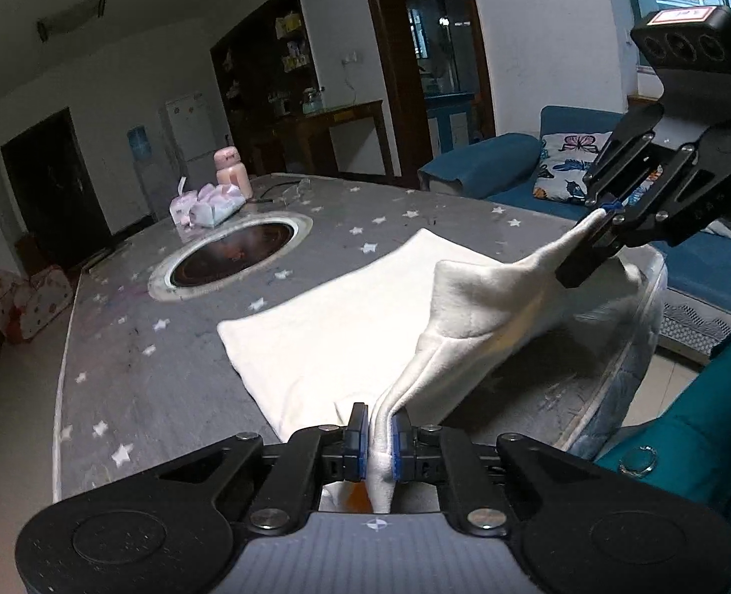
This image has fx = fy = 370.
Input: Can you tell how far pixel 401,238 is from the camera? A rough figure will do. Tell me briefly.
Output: About 21 in from the camera.
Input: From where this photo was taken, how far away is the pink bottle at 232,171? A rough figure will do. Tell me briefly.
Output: 33 in from the camera.
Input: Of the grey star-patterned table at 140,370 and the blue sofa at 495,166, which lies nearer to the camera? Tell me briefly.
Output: the grey star-patterned table
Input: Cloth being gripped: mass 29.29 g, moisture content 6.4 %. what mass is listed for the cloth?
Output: The cloth's mass is listed as 29.29 g.
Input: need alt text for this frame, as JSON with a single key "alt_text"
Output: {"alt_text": "Two black grippers holding a pale cloth over a covered table in a living room"}
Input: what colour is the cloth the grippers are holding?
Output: white, slightly cream
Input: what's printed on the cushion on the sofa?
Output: It has butterflies printed on a light background.
